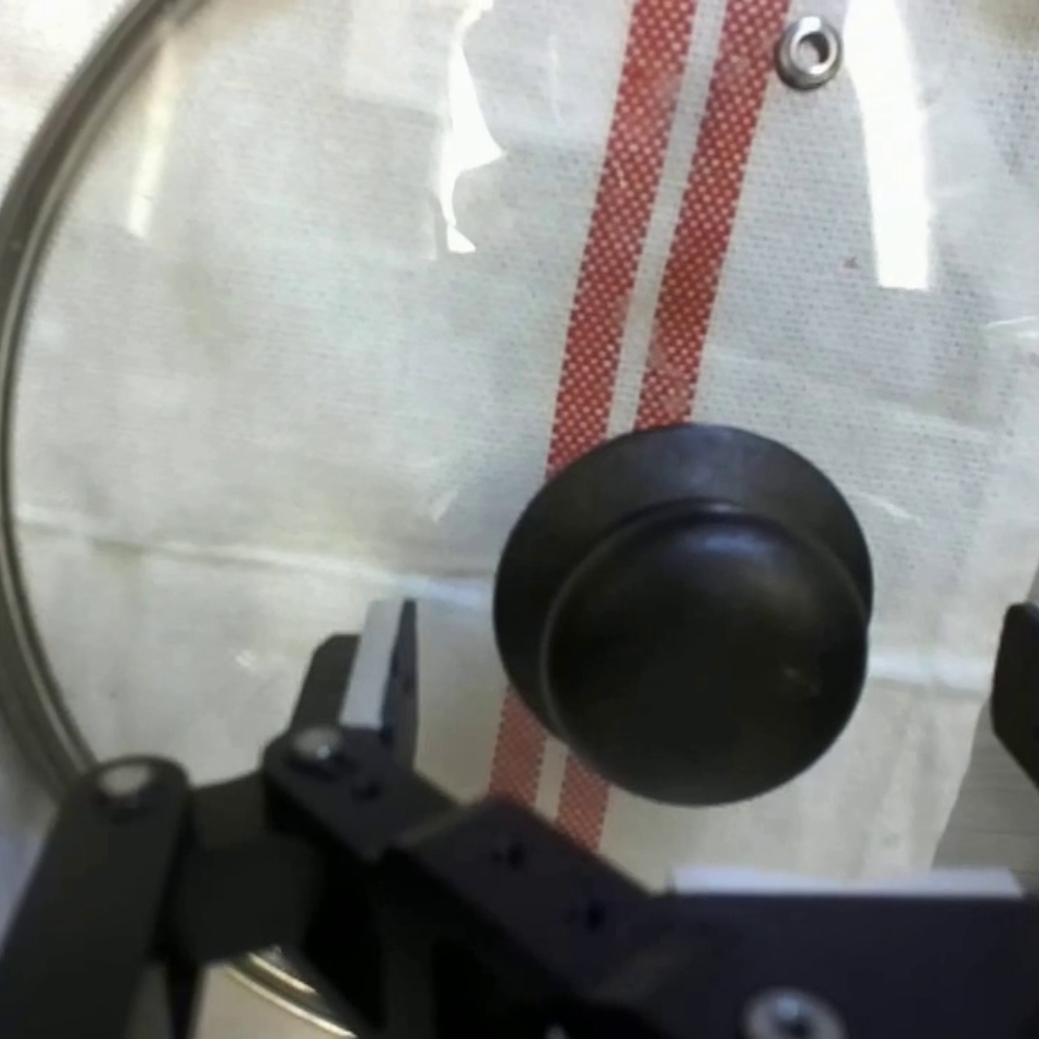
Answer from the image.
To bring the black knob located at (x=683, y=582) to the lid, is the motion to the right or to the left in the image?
left
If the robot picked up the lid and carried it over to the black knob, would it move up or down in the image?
down
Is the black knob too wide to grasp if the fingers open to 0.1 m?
no
